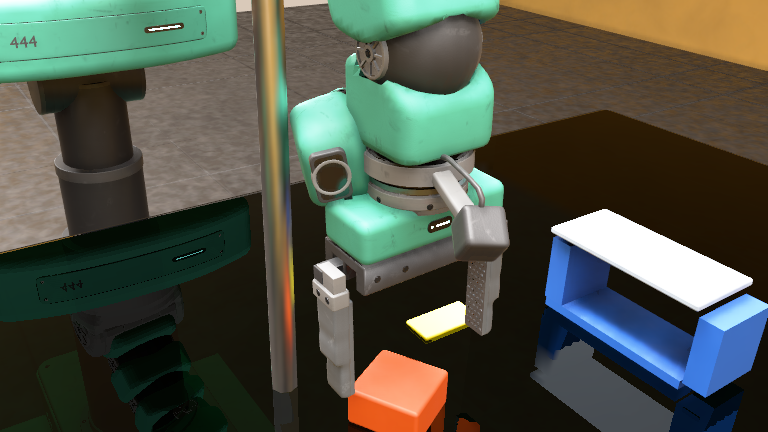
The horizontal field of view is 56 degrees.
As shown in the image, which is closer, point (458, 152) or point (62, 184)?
point (458, 152)

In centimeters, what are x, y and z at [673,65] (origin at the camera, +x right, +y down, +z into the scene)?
(179.6, -93.4, 449.1)

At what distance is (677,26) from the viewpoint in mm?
4858

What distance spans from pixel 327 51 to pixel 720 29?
2.507 metres

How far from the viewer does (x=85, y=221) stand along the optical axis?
1.047 meters

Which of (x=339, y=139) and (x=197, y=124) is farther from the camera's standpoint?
(x=197, y=124)

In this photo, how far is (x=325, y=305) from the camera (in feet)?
1.476

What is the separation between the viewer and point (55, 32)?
2.734ft

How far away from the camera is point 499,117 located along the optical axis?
351.4 cm

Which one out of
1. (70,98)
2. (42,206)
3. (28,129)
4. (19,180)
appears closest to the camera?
(70,98)

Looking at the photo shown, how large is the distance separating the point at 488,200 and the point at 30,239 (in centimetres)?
220.8

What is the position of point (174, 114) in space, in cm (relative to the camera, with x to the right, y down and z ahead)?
(-99.3, -48.1, 343.0)

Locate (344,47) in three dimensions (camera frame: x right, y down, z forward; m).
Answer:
(-0.256, -1.091, 4.686)

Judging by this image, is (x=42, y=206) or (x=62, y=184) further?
(x=42, y=206)

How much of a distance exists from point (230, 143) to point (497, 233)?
2.851 m

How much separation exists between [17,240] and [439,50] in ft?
7.459

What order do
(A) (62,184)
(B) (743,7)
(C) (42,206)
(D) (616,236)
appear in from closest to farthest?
(D) (616,236), (A) (62,184), (C) (42,206), (B) (743,7)

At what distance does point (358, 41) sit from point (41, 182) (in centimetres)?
262.7

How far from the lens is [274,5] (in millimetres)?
419

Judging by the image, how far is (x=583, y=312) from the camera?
2.083 feet

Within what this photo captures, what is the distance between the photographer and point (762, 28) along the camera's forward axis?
14.415ft

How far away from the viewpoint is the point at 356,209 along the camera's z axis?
43.2 centimetres

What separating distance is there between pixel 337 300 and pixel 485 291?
13.1 centimetres
